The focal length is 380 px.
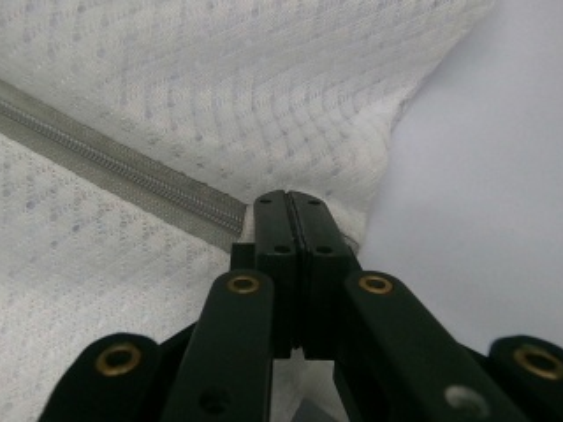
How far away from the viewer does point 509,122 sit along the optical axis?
5.62 inches

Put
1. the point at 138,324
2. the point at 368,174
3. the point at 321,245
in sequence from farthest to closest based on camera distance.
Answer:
the point at 368,174
the point at 138,324
the point at 321,245

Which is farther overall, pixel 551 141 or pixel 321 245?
pixel 551 141

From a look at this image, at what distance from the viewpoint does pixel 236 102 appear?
0.13 m

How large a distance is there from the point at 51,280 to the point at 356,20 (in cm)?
13.1

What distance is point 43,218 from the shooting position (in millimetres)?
112

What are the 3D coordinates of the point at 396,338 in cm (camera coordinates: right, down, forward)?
(1.6, 1.8, 5.6)

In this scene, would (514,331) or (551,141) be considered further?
(551,141)

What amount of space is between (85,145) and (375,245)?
0.10 metres

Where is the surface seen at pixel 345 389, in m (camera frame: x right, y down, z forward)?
(0.012, 0.033, 0.071)

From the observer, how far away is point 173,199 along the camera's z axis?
0.12 m

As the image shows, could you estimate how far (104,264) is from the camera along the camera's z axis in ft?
0.36

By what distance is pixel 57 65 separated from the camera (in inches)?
5.24

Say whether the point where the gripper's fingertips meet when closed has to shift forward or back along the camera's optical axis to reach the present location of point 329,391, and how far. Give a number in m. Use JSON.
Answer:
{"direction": "back", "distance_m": 0.024}

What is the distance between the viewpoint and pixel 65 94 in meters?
0.13

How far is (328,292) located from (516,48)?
0.14 metres

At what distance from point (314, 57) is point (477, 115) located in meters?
0.06

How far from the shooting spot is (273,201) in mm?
94

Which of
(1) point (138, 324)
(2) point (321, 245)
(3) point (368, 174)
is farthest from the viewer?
(3) point (368, 174)

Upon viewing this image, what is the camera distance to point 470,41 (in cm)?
15.7

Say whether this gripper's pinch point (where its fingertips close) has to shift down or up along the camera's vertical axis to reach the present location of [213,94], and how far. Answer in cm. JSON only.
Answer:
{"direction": "up", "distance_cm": 4.8}

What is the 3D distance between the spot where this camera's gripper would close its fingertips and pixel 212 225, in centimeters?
2.1

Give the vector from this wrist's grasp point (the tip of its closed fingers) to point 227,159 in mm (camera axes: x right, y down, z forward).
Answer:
(-17, -23, 8)

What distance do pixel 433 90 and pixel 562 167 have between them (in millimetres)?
50

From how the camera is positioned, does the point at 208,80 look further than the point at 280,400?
Yes

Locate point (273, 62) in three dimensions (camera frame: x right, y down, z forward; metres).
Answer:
(-0.003, -0.053, 0.136)

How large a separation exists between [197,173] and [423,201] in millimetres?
73
